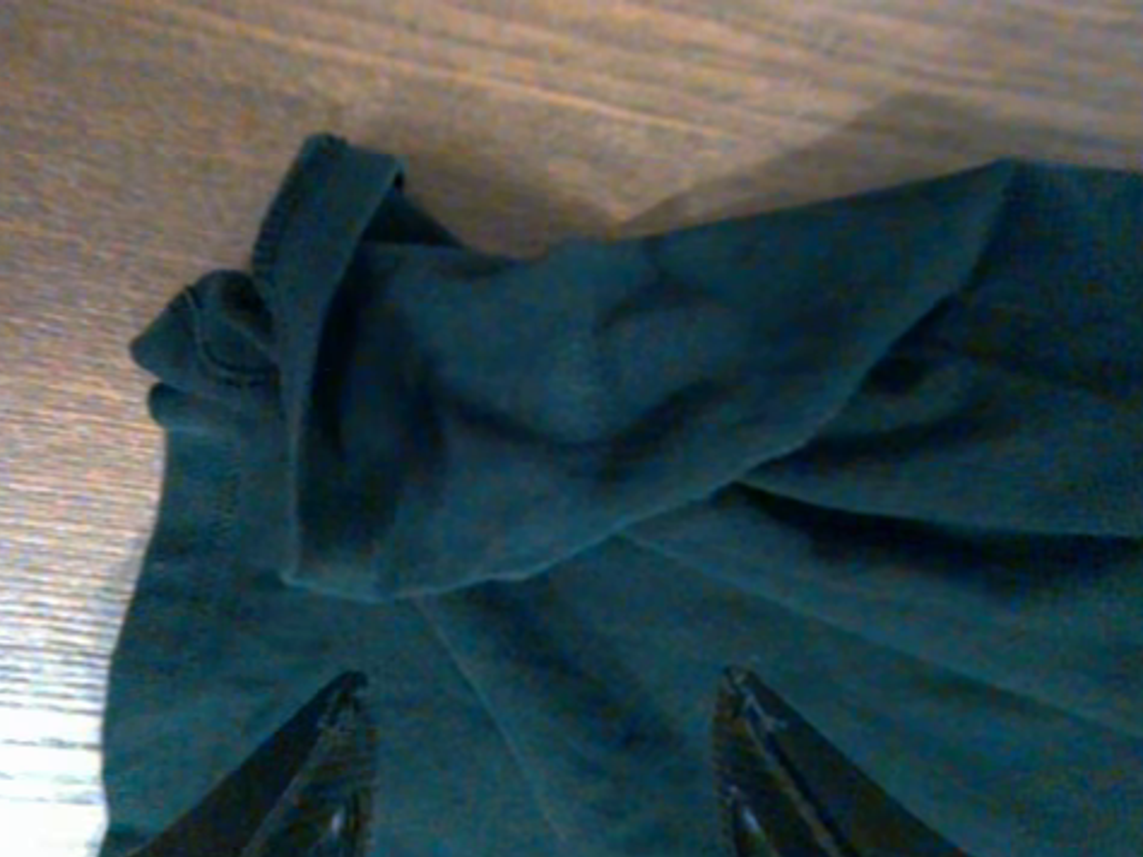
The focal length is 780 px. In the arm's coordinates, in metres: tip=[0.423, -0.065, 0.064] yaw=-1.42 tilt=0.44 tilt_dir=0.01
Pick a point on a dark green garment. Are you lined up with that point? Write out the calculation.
Dark green garment: at (872, 446)
Going straight down, the gripper lands at: (523, 588)
Offset right in the image ≈ 0.072 m
Offset up in the image ≈ 0.030 m
Image right, in the arm's axes = (cos(yaw), sin(yaw)) = (cos(-1.42), sin(-1.42)) = (0.150, -0.989)
Image up, in the arm's axes = (-sin(yaw), cos(yaw)) = (0.989, 0.150)
Move = offset right × image right + offset up × image up = 0.072 × (0.150, -0.989) + 0.030 × (0.989, 0.150) = (0.040, -0.067) m
Target = tip + move = (0.423, -0.065) + (0.040, -0.067) = (0.463, -0.132) m
Length of the move = √(0.040² + (-0.067)²) = 0.078 m
Lined up (within 0.02 m)? 0.078 ≥ 0.02, so no
